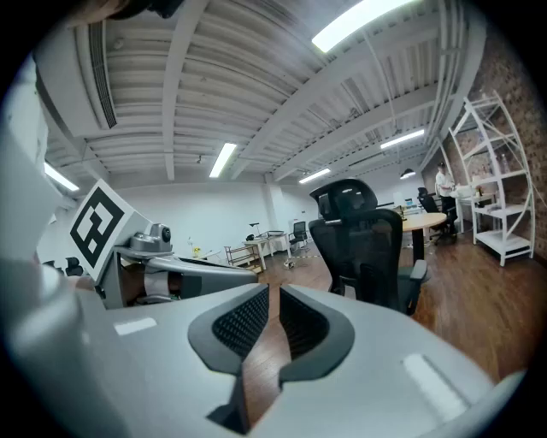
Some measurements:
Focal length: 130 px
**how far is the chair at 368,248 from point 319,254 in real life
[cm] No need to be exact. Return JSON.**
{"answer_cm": 312}

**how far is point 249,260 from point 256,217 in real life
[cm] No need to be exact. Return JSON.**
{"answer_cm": 150}

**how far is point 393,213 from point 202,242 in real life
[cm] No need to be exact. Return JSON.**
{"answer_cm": 373}

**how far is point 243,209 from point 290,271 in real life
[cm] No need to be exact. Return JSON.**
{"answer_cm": 240}

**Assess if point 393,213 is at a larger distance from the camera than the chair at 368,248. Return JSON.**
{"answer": false}

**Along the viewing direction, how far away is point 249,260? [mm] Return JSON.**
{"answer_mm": 3341}

